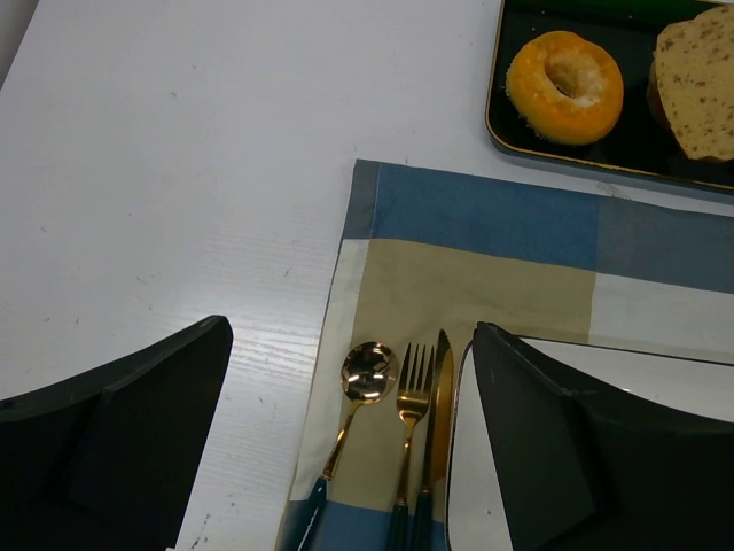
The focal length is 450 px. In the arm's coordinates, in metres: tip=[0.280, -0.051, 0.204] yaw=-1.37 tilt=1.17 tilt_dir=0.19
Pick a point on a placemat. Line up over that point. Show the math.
Placemat: pixel (450, 251)
Where the gripper would land: (351, 374)
Error right in the picture ~ 0.074 m
Error up in the picture ~ 0.093 m
Picture right, in the arm's axes = (cos(yaw), sin(yaw)) = (cos(-1.37), sin(-1.37)) = (0.199, -0.980)
Picture up, in the arm's axes = (-sin(yaw), cos(yaw)) = (0.980, 0.199)
Move = error right * picture right + error up * picture up = 0.074 * (0.199, -0.980) + 0.093 * (0.980, 0.199) = (0.106, -0.054) m
Target = tip + move = (0.280, -0.051) + (0.106, -0.054) = (0.386, -0.105) m
Distance to move = sqrt(0.106**2 + (-0.054)**2) = 0.119 m
Lined up to begin with (within 0.02 m)? 0.119 >= 0.02, so no
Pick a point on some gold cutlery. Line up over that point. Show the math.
Gold cutlery: pixel (416, 379)
Where the gripper would land: (351, 374)
Error right in the picture ~ 0.048 m
Error up in the picture ~ -0.003 m
Picture right, in the arm's axes = (cos(yaw), sin(yaw)) = (cos(-1.37), sin(-1.37)) = (0.199, -0.980)
Picture up, in the arm's axes = (-sin(yaw), cos(yaw)) = (0.980, 0.199)
Move = error right * picture right + error up * picture up = 0.048 * (0.199, -0.980) + (-0.003) * (0.980, 0.199) = (0.007, -0.048) m
Target = tip + move = (0.280, -0.051) + (0.007, -0.048) = (0.287, -0.099) m
Distance to move = sqrt(0.007**2 + (-0.048)**2) = 0.049 m
Lined up to begin with (within 0.02 m)? 0.049 >= 0.02, so no
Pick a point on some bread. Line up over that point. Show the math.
Bread: pixel (692, 71)
Where the gripper would land: (351, 374)
Error right in the picture ~ 0.258 m
Error up in the picture ~ 0.226 m
Picture right, in the arm's axes = (cos(yaw), sin(yaw)) = (cos(-1.37), sin(-1.37)) = (0.199, -0.980)
Picture up, in the arm's axes = (-sin(yaw), cos(yaw)) = (0.980, 0.199)
Move = error right * picture right + error up * picture up = 0.258 * (0.199, -0.980) + 0.226 * (0.980, 0.199) = (0.273, -0.208) m
Target = tip + move = (0.280, -0.051) + (0.273, -0.208) = (0.553, -0.259) m
Distance to move = sqrt(0.273**2 + (-0.208)**2) = 0.343 m
Lined up to begin with (within 0.02 m)? 0.343 >= 0.02, so no
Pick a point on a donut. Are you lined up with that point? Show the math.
Donut: pixel (564, 86)
Where the gripper would land: (351, 374)
Error right in the picture ~ 0.173 m
Error up in the picture ~ 0.232 m
Picture right, in the arm's axes = (cos(yaw), sin(yaw)) = (cos(-1.37), sin(-1.37)) = (0.199, -0.980)
Picture up, in the arm's axes = (-sin(yaw), cos(yaw)) = (0.980, 0.199)
Move = error right * picture right + error up * picture up = 0.173 * (0.199, -0.980) + 0.232 * (0.980, 0.199) = (0.262, -0.123) m
Target = tip + move = (0.280, -0.051) + (0.262, -0.123) = (0.542, -0.174) m
Distance to move = sqrt(0.262**2 + (-0.123)**2) = 0.289 m
Lined up (within 0.02 m)? 0.289 >= 0.02, so no
